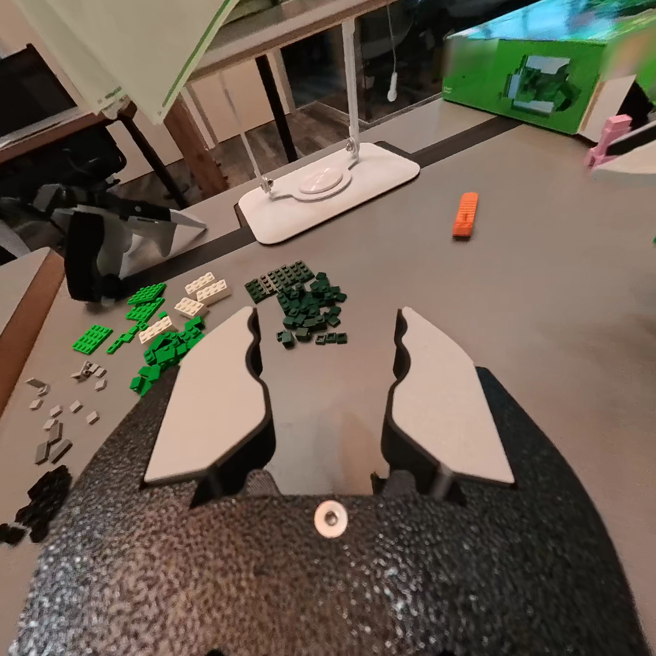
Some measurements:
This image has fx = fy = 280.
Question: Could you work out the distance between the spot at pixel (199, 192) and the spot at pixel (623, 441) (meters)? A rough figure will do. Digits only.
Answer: 2.80

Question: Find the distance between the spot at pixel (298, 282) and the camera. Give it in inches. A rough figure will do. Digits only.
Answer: 11

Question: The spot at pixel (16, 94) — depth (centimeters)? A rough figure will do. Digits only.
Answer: 168

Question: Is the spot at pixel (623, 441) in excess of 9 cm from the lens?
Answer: yes

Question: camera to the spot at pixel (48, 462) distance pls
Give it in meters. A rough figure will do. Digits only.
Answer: 0.21

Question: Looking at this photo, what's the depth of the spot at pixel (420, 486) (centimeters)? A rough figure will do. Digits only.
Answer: 7

